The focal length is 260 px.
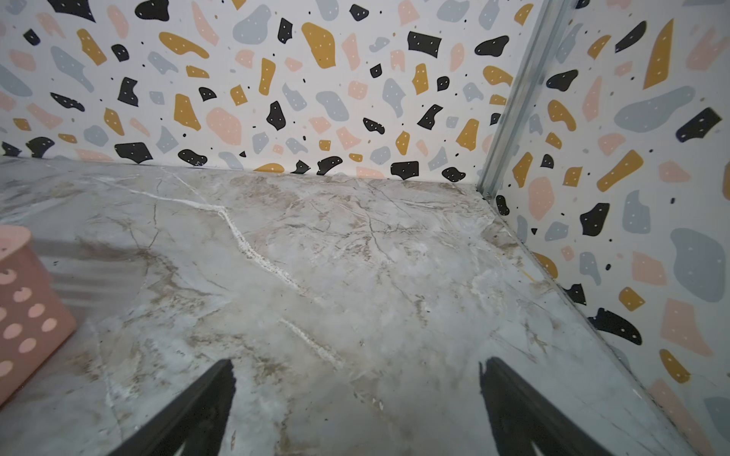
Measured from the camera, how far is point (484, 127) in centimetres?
46.8

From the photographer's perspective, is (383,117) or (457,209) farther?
(383,117)

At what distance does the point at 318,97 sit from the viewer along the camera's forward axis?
42.7 cm

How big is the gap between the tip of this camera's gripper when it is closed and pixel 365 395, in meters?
0.116

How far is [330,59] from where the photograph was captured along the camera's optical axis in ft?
1.311

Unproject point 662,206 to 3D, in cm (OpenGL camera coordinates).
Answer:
(30.3, 1.8, -25.6)

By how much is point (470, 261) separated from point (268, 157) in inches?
15.03

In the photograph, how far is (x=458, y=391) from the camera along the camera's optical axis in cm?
19.6

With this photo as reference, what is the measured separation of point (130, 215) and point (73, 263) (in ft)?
0.271

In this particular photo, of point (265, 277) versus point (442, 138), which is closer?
point (265, 277)

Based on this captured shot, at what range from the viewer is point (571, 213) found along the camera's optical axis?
35.2cm

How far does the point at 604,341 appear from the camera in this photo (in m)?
0.302

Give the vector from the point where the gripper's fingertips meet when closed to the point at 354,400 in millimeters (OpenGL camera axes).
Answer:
(-3, -68, -91)

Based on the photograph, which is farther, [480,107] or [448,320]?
[480,107]

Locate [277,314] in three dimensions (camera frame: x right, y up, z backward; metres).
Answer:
(-0.075, -0.076, -0.234)

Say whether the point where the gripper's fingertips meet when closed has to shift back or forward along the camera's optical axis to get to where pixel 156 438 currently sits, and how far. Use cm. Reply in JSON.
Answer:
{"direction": "back", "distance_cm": 3.4}

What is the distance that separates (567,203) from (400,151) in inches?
10.55

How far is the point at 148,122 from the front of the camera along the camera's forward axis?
43.4cm

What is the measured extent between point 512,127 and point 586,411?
395mm

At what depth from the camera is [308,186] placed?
42.0 centimetres

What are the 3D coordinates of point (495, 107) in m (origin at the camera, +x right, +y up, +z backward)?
(0.239, 0.195, -0.450)

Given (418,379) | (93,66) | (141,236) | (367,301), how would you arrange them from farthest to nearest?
1. (93,66)
2. (141,236)
3. (367,301)
4. (418,379)

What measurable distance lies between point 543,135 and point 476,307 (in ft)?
1.009

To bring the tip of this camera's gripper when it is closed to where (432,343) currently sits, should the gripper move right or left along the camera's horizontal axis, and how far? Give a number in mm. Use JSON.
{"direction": "right", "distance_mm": 66}

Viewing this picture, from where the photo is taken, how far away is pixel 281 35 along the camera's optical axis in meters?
0.380

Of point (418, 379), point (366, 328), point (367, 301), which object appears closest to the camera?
point (418, 379)

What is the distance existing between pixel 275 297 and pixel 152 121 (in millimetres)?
398
